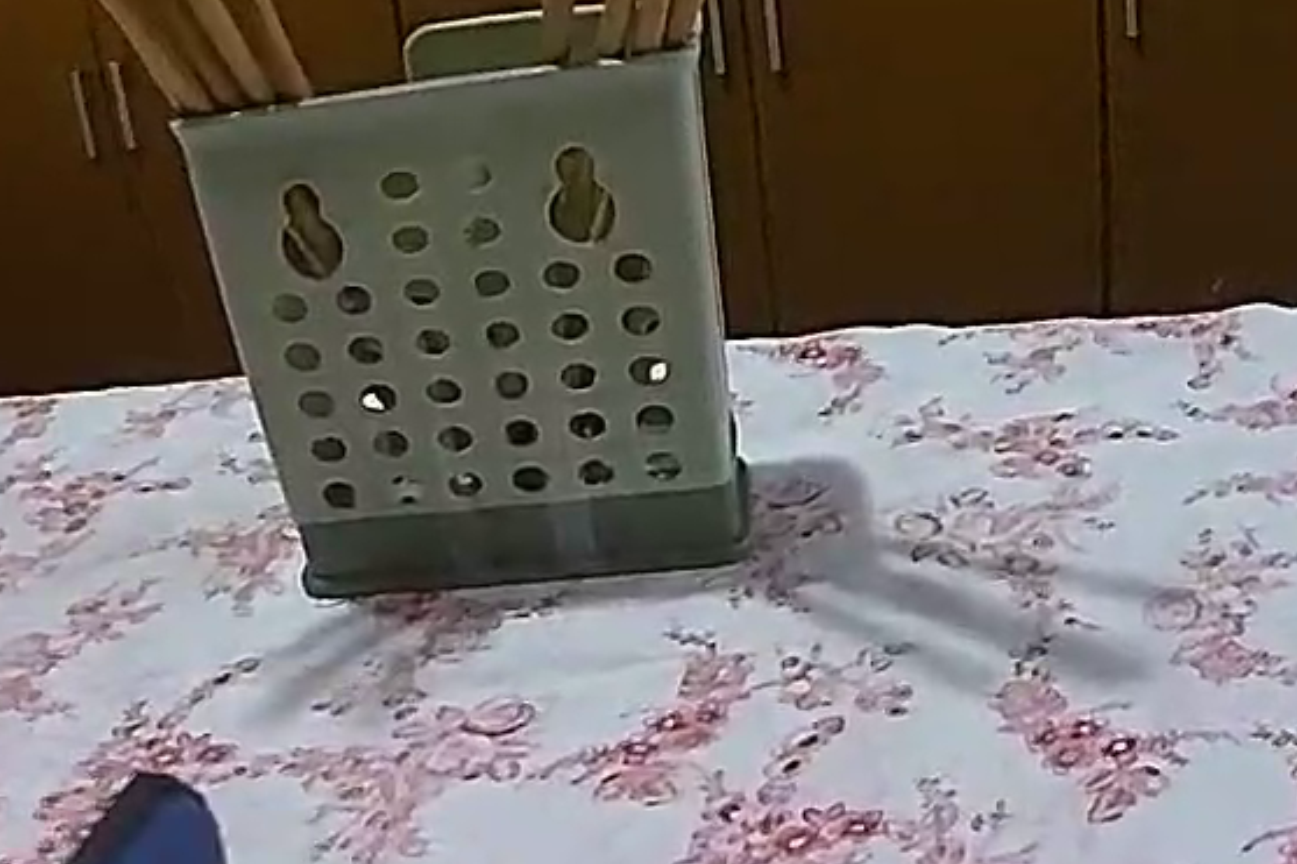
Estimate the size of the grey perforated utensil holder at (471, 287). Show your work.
Physical size ≈ 15.5 cm
Edge pixels: (429, 29), (492, 582)
Apparent size = √((492 − 429)² + (582 − 29)²) = 557 px
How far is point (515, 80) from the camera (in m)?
0.326
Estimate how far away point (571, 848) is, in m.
0.295
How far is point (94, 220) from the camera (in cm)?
157.9
